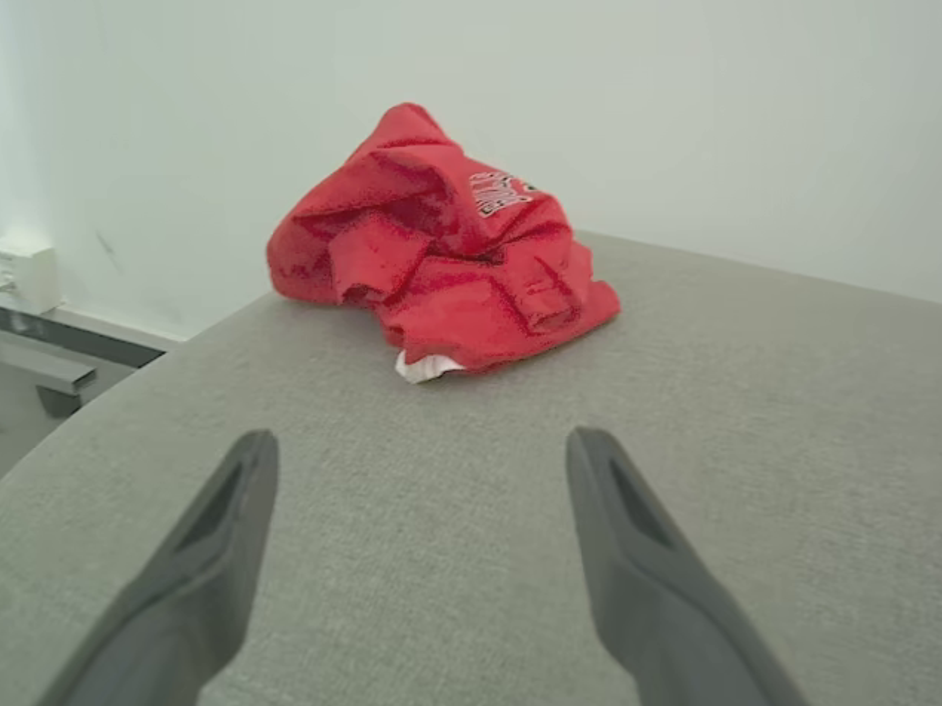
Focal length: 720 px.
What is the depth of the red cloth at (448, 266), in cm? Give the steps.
Actual size ≈ 15.2 cm
Endpoints: (322, 181), (561, 342)
Apparent size = √((561 − 322)² + (342 − 181)²) = 288 px
Distance from the camera = focal length × actual size / apparent size = 720 × 15.2 / 288 = 38.0 cm
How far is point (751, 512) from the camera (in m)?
0.294
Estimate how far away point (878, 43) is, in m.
0.565
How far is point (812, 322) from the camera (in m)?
0.431
